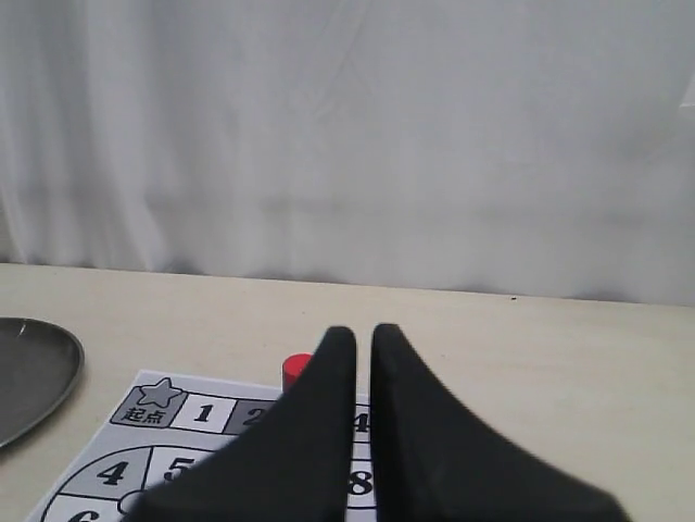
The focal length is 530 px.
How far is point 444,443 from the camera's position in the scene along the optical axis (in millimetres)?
70

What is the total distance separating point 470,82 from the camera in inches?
24.21

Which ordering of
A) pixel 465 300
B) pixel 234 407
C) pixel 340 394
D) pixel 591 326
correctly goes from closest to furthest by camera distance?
pixel 340 394 → pixel 234 407 → pixel 591 326 → pixel 465 300

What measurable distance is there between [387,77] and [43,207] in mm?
494

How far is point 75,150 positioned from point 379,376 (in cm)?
71.6

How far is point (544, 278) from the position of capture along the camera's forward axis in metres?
0.698

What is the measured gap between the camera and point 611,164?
63.4cm

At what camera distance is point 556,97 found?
612 millimetres

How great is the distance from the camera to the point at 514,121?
627 millimetres

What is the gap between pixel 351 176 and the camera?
2.211 feet

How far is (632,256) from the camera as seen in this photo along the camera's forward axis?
67.3 centimetres

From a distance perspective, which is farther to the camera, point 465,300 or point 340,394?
point 465,300

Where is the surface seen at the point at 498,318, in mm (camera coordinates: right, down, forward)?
(185, 96, 650)

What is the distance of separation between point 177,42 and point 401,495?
0.656 meters

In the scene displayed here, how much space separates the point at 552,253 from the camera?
68.4 cm

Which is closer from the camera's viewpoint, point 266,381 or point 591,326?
point 266,381

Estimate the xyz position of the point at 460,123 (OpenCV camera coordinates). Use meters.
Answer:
(0.136, -0.136, 0.634)

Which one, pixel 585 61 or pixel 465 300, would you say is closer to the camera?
pixel 585 61

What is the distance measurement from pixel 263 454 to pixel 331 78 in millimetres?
603

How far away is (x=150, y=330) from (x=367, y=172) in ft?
1.037

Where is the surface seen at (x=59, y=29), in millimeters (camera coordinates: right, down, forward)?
(-340, -248, 641)

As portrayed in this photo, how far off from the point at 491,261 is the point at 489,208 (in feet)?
0.241

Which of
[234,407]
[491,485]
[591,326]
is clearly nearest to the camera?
[491,485]
